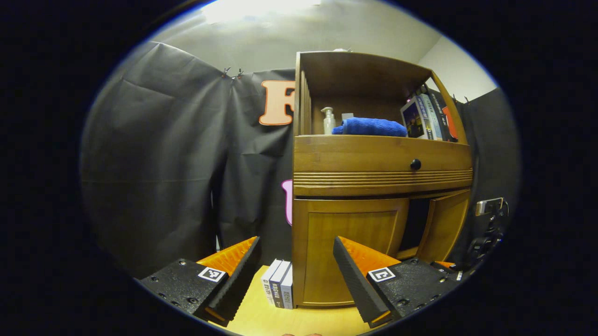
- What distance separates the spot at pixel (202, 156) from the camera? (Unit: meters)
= 0.502
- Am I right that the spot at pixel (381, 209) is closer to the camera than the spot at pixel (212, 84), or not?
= yep
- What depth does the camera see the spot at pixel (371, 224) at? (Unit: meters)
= 0.292
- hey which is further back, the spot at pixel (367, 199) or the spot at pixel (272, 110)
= spot at pixel (272, 110)
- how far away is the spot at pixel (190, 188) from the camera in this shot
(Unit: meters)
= 0.439
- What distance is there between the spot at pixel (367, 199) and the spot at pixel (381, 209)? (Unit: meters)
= 0.045
